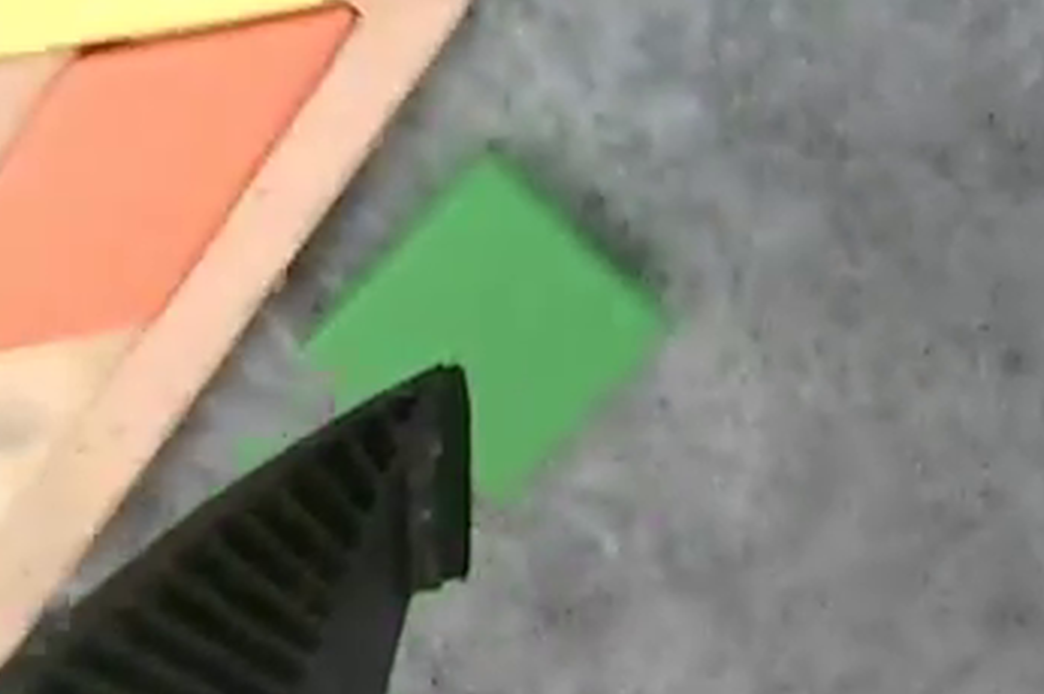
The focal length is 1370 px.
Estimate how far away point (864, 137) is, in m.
0.197
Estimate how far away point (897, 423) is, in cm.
21.3
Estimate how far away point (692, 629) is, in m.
0.221
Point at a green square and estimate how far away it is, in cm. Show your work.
Position in the image: (496, 303)
Opposite edges: (390, 251), (578, 429)
Span in the image = √((578 - 390)² + (429 - 251)²) = 259 px
Actual span ≈ 3.8 cm
Distance = focal length × actual span / span in the image = 1370 × 3.8 / 259 = 20.1 cm
